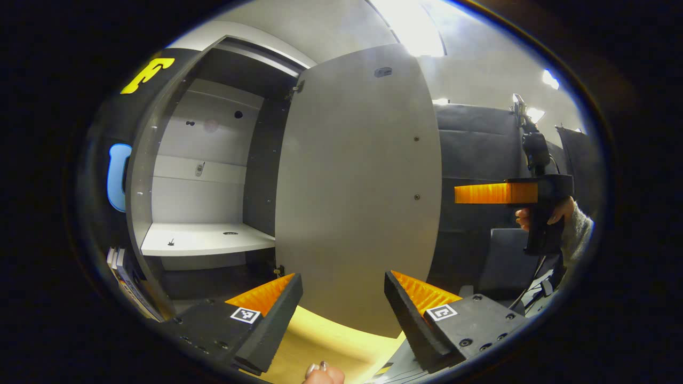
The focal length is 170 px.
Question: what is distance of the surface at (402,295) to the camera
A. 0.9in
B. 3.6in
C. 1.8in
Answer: B.

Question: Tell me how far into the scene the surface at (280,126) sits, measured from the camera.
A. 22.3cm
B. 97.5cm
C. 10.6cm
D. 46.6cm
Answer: D.

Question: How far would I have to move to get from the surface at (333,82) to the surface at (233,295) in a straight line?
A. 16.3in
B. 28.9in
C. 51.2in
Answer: B.

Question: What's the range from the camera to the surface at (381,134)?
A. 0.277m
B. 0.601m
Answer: A.

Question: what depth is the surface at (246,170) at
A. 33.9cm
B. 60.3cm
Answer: B.

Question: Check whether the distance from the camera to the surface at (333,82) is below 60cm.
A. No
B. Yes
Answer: B.

